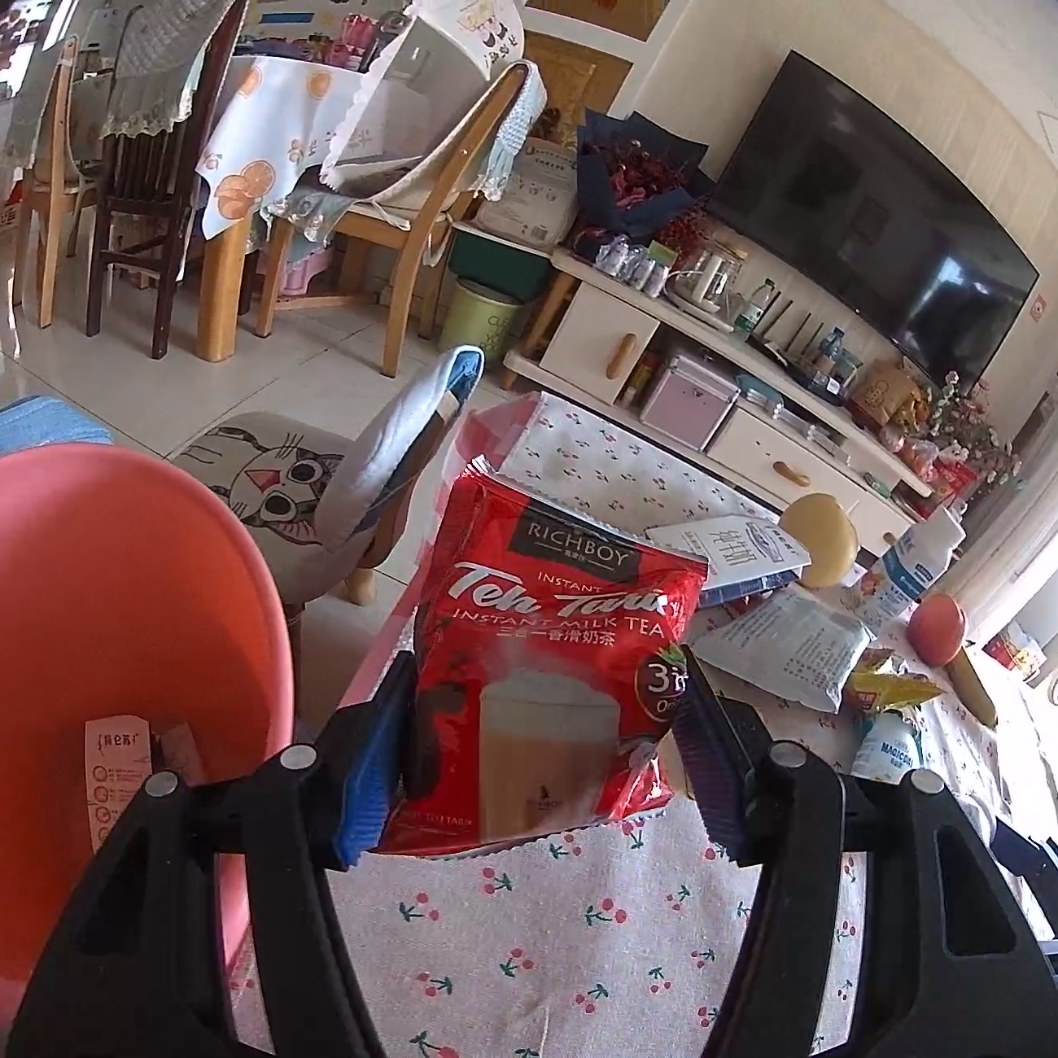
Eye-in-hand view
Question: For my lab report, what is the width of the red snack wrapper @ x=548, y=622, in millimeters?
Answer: 56 millimeters.

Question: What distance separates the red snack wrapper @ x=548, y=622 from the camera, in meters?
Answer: 0.107 meters.

